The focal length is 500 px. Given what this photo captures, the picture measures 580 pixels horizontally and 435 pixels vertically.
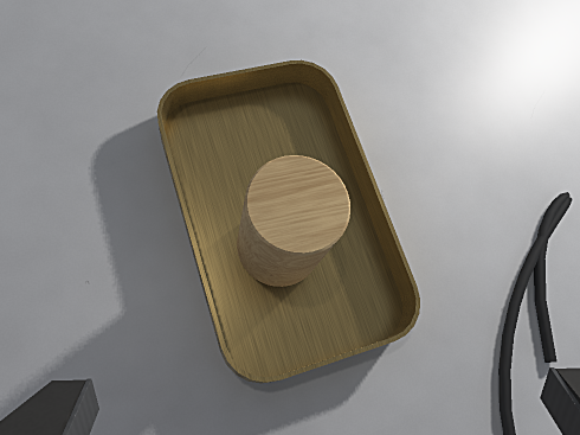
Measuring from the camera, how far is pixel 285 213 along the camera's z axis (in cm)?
21.7

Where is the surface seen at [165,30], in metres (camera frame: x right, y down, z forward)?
(-0.080, -0.119, 0.321)

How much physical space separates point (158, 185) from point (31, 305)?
91mm

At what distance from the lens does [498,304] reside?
0.293 metres

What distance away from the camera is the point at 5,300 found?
9.90 inches

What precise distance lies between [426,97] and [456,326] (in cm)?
15.0

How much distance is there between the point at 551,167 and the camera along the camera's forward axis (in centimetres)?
33.1

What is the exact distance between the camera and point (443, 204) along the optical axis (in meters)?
0.310

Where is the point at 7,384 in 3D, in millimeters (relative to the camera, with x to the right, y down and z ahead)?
(-138, 81, 239)

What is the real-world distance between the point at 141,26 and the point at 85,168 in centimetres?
10.3

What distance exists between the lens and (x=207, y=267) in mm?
270

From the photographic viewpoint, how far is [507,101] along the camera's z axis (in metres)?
0.344

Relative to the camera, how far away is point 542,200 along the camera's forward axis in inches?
12.66

